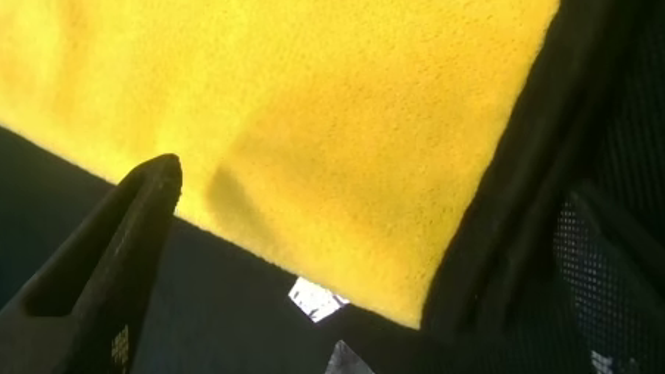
Input: Depth-wise, the point at <548, 187> or the point at <127, 83>: which comes first?
Output: point at <548, 187>
Input: What's the camera's distance to the point at <130, 320>? I need it in inches.
Output: 3.5
Input: What's the range from the camera to the point at <242, 37>? I need it in inches.
Output: 6.0
Input: Which object has the greater depth, the point at <84, 326> or the point at <287, 127>?
Output: point at <287, 127>
Input: Say the depth of the point at <377, 46>. I need it in inches.
Output: 5.3
Input: What is the distance between the point at <242, 37> and the point at <84, 326>, measured point to point? I need it in inches.
Output: 4.2
Input: How far do you reckon the point at <130, 320> is from the point at <127, 83>? I need it in inches.
Output: 4.4
